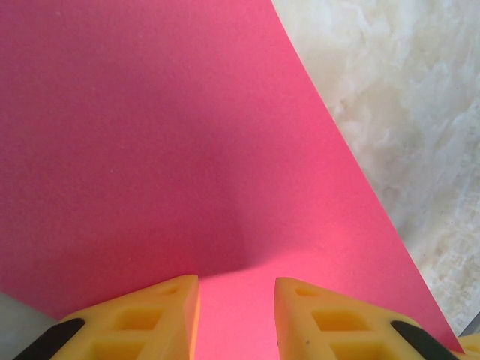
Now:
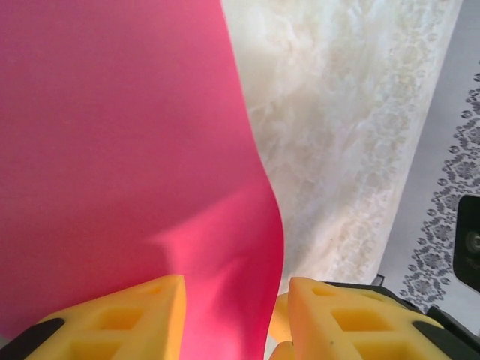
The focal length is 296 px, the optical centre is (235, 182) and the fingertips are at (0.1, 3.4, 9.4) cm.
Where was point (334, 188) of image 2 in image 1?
[426, 195]
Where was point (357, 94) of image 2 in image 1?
[452, 84]
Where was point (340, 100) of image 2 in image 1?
[429, 92]
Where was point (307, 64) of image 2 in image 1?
[384, 55]
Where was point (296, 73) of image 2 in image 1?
[371, 65]
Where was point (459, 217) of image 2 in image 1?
out of view
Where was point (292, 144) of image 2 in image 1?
[369, 146]
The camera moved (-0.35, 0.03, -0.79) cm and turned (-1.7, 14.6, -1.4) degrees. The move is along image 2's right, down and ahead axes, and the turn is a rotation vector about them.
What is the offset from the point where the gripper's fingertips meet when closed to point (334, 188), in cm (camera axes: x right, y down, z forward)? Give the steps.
Same point in image 1: (426, 195)
Lens distortion: small
Corrected for the turn = (426, 195) rotated by (1.7, -14.6, 1.4) degrees = (332, 188)
Disparity in x = 332 - 334 = -2 px, too small to triangulate
Depth by eye ≈ 22.1 cm
Right of the camera = (x - centre x) * depth / focal length = (334 - 235) * 22.1 / 296 = 7.4 cm
Down from the camera = (y - centre y) * depth / focal length = (188 - 182) * 22.1 / 296 = 0.4 cm
From the fingertips = (right, down, depth) - fingertips = (7.4, 0.4, 22.1) - (0.1, 3.4, 9.4) = (7.3, -3.0, 12.7) cm
Between the fingers? no
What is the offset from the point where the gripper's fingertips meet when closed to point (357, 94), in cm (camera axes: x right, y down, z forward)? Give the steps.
Same point in image 1: (452, 84)
Lens distortion: small
Corrected for the turn = (452, 84) rotated by (1.7, -14.6, 1.4) degrees = (356, 92)
Disparity in y = 92 - 94 = -2 px, too small to triangulate
Depth by eye ≈ 20.1 cm
Right of the camera = (x - centre x) * depth / focal length = (357 - 235) * 20.1 / 296 = 8.3 cm
Down from the camera = (y - centre y) * depth / focal length = (94 - 182) * 20.1 / 296 = -6.0 cm
From the fingertips = (right, down, depth) - fingertips = (8.3, -6.0, 20.1) - (0.1, 3.4, 9.4) = (8.2, -9.4, 10.7) cm
Between the fingers? no
